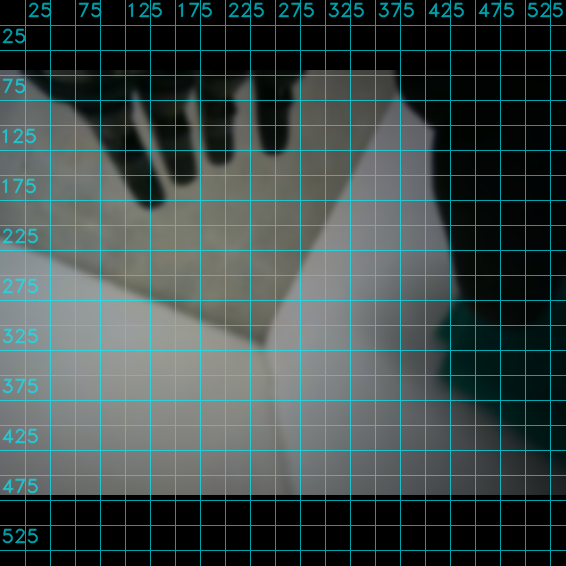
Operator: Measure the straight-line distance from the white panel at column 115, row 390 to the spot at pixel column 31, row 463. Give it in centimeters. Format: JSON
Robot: {"estimate_cm": 11}
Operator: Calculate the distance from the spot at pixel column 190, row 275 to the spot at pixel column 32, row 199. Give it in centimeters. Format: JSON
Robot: {"estimate_cm": 27}
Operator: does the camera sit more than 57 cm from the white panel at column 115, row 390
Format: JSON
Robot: {"estimate": false}
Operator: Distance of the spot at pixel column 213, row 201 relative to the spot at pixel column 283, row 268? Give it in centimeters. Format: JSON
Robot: {"estimate_cm": 17}
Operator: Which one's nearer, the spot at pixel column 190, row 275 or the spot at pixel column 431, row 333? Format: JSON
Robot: {"estimate": "spot at pixel column 431, row 333"}
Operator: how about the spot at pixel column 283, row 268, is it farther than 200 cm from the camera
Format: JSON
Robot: {"estimate": false}
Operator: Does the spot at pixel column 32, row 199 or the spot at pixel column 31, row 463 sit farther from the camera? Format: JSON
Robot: {"estimate": "spot at pixel column 32, row 199"}
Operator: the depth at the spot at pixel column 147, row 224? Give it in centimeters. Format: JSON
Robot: {"estimate_cm": 58}
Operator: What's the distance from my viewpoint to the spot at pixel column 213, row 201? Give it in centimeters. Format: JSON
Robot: {"estimate_cm": 59}
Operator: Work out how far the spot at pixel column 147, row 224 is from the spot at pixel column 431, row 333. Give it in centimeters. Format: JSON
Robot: {"estimate_cm": 49}
